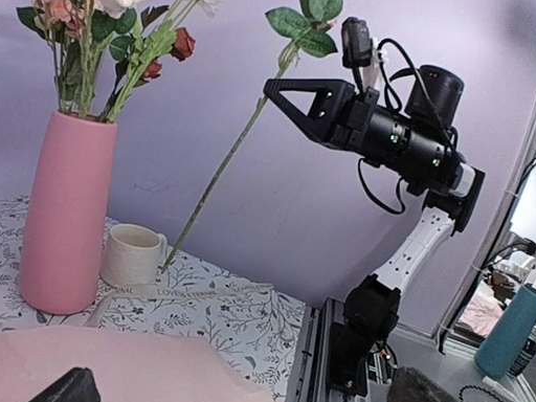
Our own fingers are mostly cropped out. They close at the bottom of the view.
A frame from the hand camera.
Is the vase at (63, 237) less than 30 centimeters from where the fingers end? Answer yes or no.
No.
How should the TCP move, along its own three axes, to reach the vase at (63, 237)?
Left: 22.4 centimeters, down: 11.5 centimeters, forward: 29.0 centimeters.
